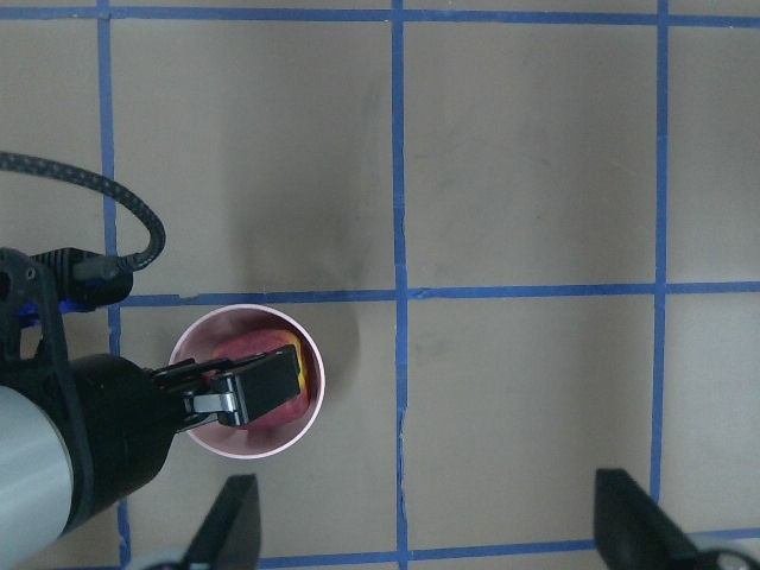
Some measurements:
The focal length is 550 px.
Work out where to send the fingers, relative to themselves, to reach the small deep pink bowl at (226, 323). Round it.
14 centimetres left; 0 centimetres up; 27 centimetres forward
